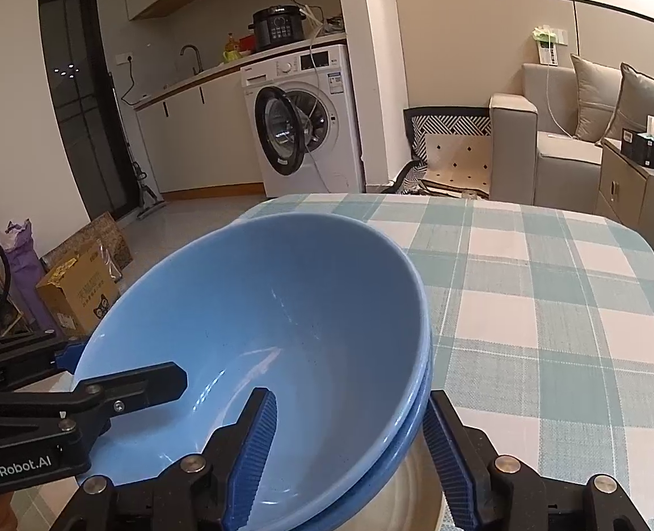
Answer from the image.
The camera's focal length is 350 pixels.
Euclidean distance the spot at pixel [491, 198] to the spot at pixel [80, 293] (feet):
6
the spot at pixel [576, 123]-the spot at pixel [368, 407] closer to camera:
spot at pixel [368, 407]
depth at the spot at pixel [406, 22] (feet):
5
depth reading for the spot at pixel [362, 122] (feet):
5
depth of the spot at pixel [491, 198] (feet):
4
